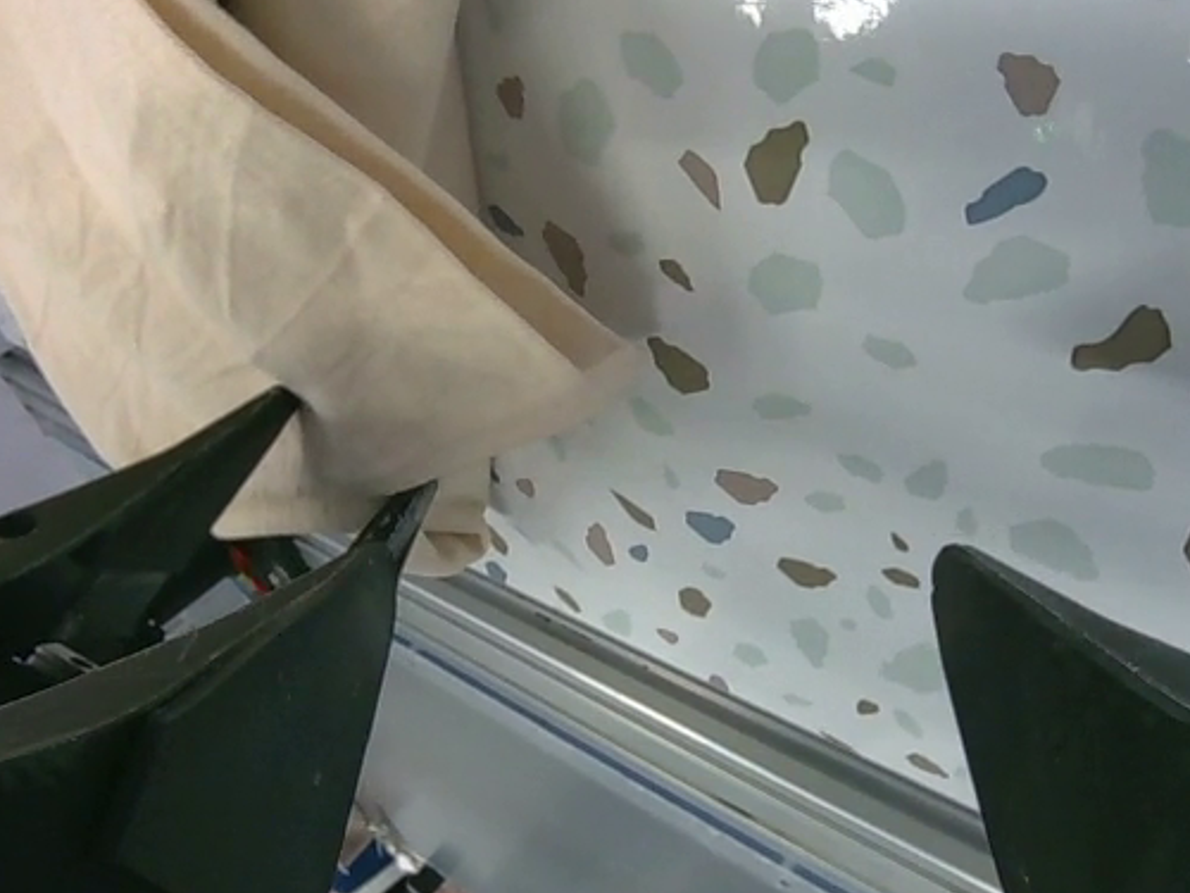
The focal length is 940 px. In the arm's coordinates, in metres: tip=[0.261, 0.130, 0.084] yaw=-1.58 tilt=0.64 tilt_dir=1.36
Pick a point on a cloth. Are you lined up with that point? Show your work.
Cloth: at (205, 213)
Spot straight below the gripper: (883, 332)
Offset right in the image ~ -0.117 m
Offset up in the image ~ 0.022 m
Image right, in the arm's axes = (cos(yaw), sin(yaw)) = (cos(-1.58), sin(-1.58)) = (-0.009, -1.000)
Image up, in the arm's axes = (-sin(yaw), cos(yaw)) = (1.000, -0.009)
Move = offset right * image right + offset up * image up = -0.117 * (-0.009, -1.000) + 0.022 * (1.000, -0.009) = (0.023, 0.117) m
Target = tip + move = (0.261, 0.130) + (0.023, 0.117) = (0.284, 0.247) m
Length of the move = sqrt(0.023**2 + 0.117**2) = 0.119 m
Lined up (within 0.02 m)? 0.119 >= 0.02, so no
